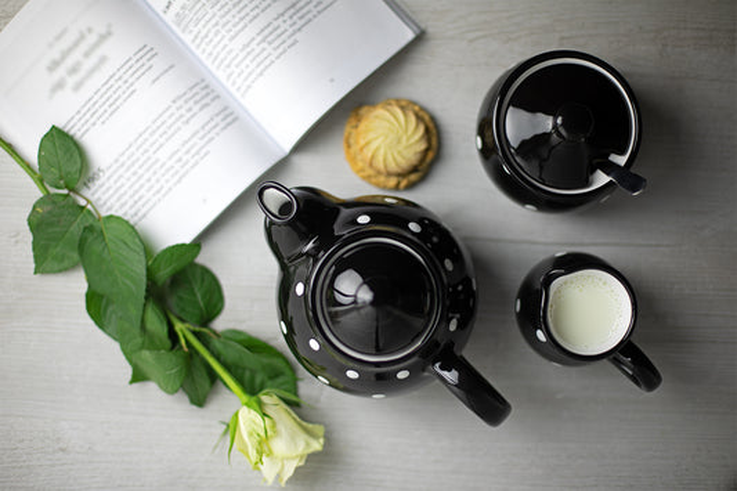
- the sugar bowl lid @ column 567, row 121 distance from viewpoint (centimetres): 44
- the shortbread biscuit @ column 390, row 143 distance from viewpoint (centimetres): 52
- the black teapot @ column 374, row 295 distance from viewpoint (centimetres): 39
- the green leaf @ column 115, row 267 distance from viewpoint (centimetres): 52
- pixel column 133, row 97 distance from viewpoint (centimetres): 53
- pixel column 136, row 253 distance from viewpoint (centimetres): 52
